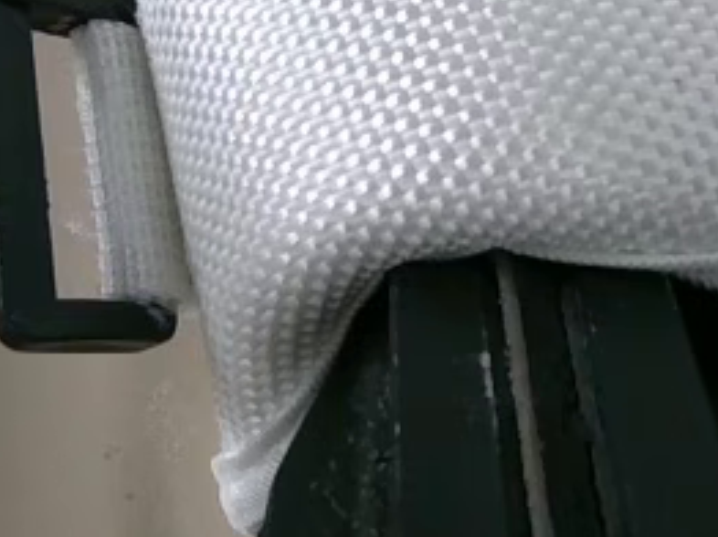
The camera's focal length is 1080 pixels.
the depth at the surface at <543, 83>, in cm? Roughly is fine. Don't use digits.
Seven centimetres
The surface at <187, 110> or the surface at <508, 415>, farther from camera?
The surface at <187, 110>
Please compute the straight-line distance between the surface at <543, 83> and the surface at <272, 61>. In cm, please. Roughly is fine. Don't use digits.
Two centimetres
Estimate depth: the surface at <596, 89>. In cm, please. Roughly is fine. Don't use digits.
Seven centimetres
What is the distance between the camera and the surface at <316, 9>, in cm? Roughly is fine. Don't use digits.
Eight centimetres
